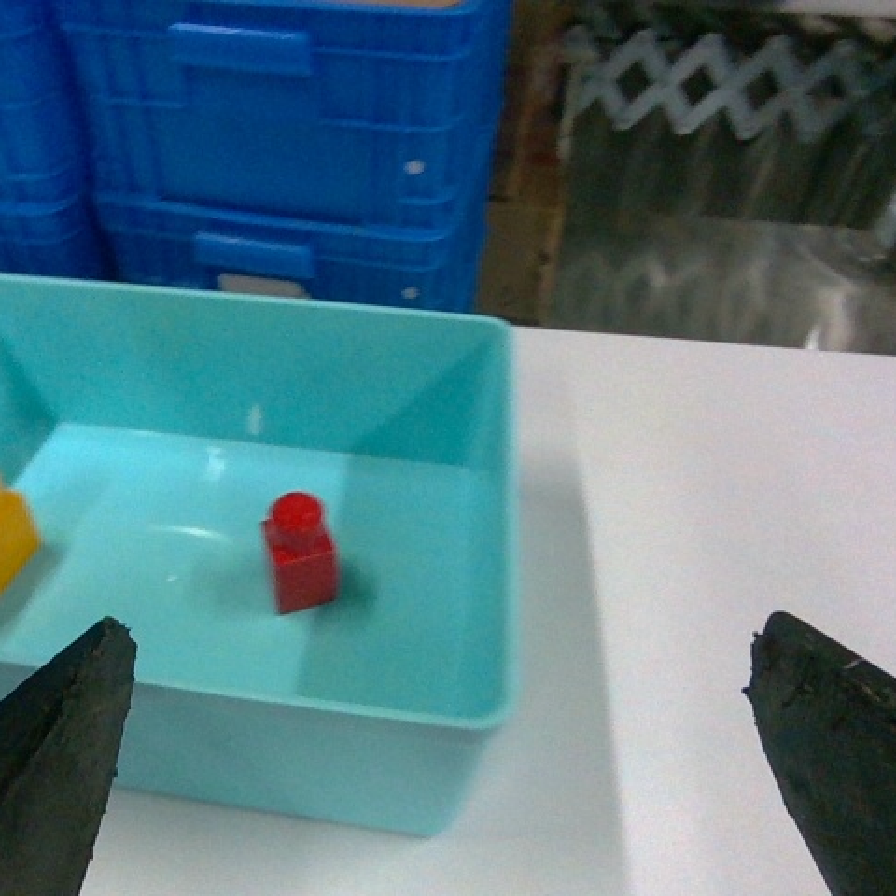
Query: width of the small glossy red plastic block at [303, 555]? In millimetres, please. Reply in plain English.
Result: Measured across, the small glossy red plastic block at [303, 555] comes to 31 mm.
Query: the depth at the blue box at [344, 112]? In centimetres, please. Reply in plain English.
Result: The distance from the camera to the blue box at [344, 112] is 55.6 cm.
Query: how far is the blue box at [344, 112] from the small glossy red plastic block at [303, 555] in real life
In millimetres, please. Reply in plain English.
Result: The small glossy red plastic block at [303, 555] and the blue box at [344, 112] sit about 366 mm from each other.
